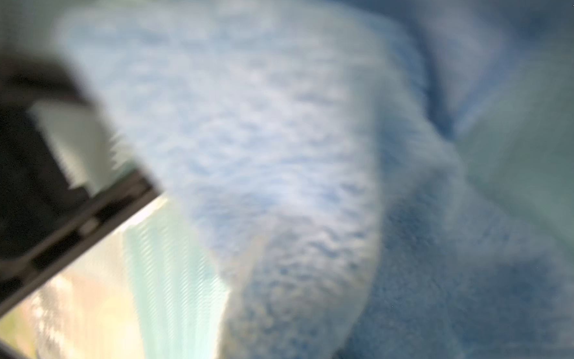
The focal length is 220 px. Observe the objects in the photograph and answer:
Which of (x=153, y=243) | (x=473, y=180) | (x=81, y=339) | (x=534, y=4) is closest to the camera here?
(x=534, y=4)

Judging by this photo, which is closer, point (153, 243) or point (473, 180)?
point (473, 180)

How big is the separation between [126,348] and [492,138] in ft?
0.804

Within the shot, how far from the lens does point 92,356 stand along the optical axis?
0.176 m

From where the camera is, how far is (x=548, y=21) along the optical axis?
6.3 centimetres

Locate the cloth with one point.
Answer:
(284, 155)

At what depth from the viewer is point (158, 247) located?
12.7 centimetres

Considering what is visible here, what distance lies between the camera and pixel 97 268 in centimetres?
14.7

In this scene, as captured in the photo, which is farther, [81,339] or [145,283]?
[81,339]

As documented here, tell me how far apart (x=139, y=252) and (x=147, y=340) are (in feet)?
0.217

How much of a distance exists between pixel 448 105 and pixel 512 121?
19mm

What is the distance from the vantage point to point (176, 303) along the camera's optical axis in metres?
0.133

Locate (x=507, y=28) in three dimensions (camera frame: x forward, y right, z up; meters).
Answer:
(0.066, 0.068, 0.043)

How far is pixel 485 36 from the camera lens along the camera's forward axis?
68 mm

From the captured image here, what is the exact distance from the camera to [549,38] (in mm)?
64

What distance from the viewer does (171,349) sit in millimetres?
146

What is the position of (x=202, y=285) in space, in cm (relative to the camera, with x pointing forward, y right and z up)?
(12.4, -4.8, -5.6)
